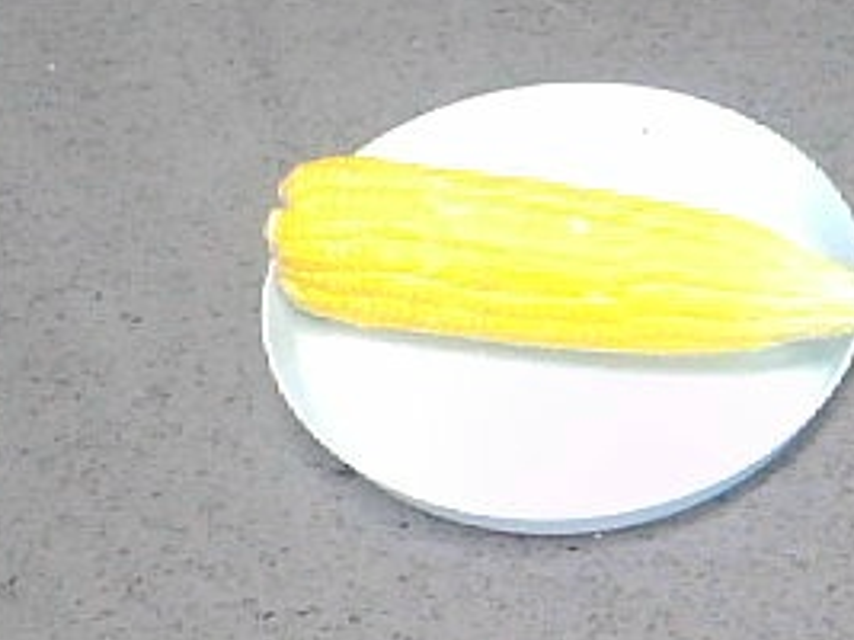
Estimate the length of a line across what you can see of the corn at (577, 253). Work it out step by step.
Physical span: about 4.6 cm
Edges: (566, 348), (586, 189)
Span in pixels = sqrt((586 - 566)^2 + (348 - 189)^2) = 160 px
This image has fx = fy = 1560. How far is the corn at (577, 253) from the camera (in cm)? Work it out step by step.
Distance from the camera = focal length * physical span / span in pixels = 1560 * 4.6 / 160 = 44.8 cm
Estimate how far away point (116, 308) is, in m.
0.505
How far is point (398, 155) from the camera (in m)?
0.518
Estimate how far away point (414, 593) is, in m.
0.429
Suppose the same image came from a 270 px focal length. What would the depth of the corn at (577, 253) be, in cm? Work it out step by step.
Distance from the camera = focal length * physical span / span in pixels = 270 * 4.6 / 160 = 7.8 cm
